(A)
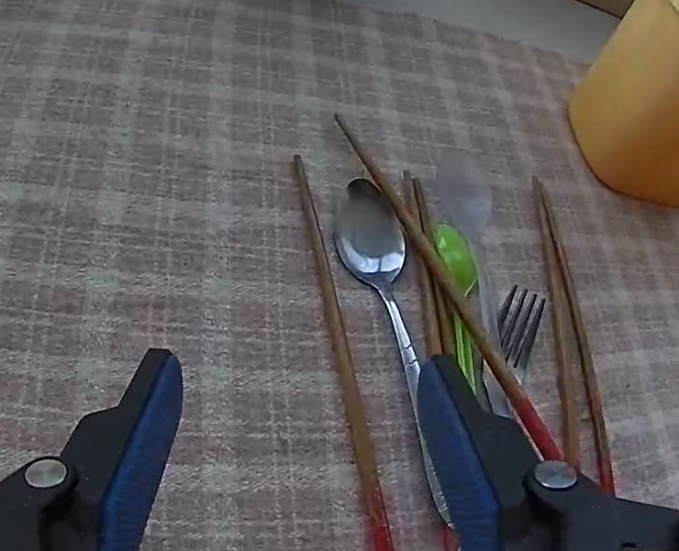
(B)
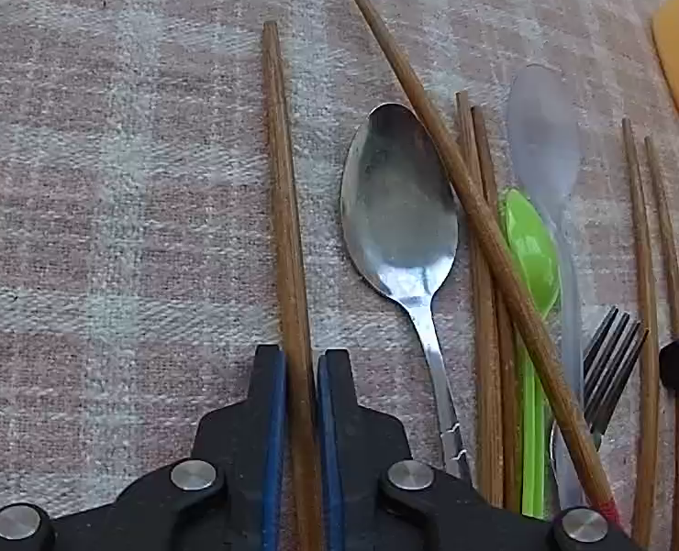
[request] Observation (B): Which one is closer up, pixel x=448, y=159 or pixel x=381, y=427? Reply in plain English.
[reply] Pixel x=381, y=427 is the nearer one.
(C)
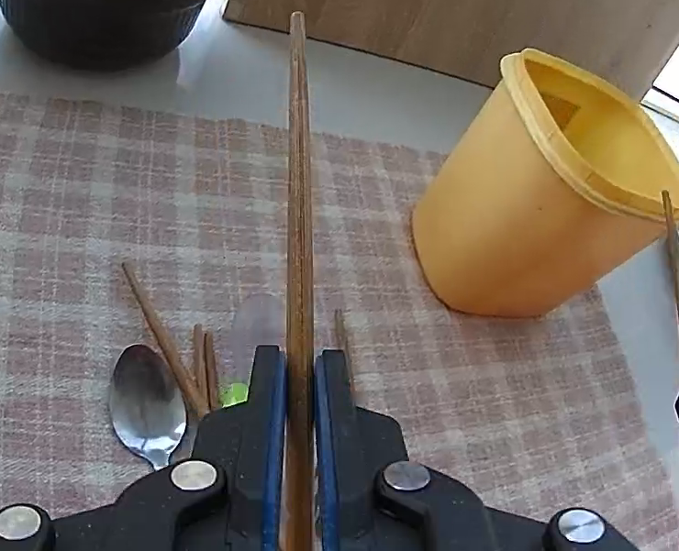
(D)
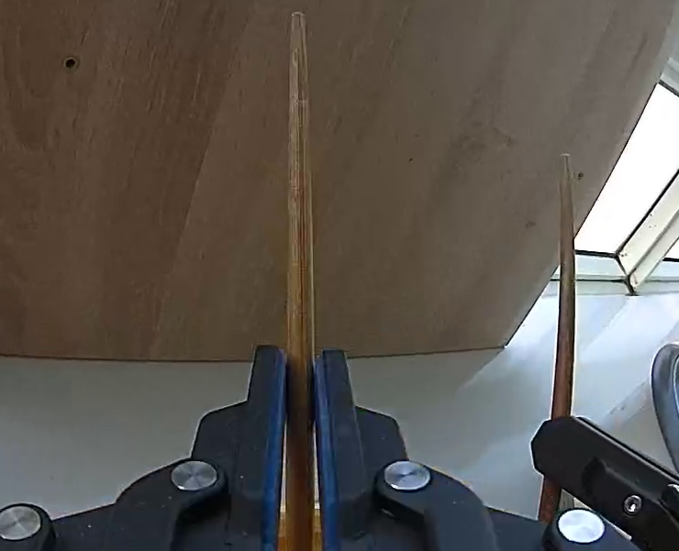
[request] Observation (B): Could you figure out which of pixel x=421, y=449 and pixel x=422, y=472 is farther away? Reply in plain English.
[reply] The farther one is pixel x=421, y=449.
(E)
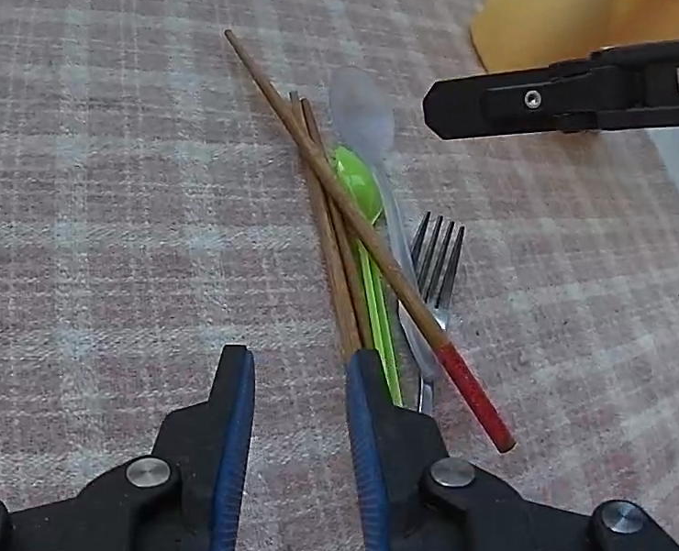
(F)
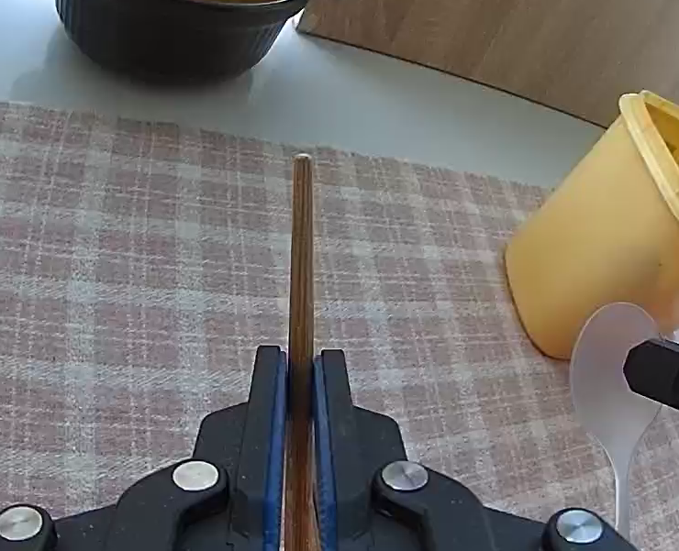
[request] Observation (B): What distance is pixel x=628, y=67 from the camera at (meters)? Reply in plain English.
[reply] Close to 0.234 m.
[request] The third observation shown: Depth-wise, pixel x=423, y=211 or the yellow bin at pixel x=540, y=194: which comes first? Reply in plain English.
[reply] The yellow bin at pixel x=540, y=194.
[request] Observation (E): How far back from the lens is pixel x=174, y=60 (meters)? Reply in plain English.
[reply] It's 0.234 m away.
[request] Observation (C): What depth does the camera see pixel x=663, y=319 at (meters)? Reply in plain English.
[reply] The depth is 0.483 m.
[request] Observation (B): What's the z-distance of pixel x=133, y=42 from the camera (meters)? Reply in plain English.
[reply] Estimated at 0.132 m.
